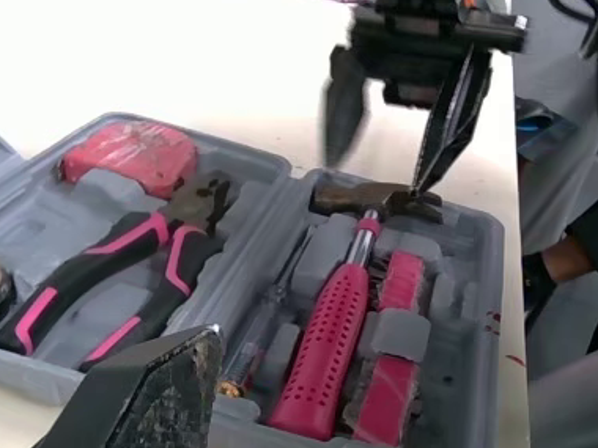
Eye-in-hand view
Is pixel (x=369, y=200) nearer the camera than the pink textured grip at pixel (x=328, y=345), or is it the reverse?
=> The closer one is the pink textured grip at pixel (x=328, y=345).
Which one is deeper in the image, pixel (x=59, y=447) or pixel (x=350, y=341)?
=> Pixel (x=350, y=341) is further away.
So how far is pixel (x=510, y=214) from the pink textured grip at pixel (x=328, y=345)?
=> Estimated: 8.0 inches.
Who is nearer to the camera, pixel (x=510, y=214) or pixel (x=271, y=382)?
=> pixel (x=271, y=382)
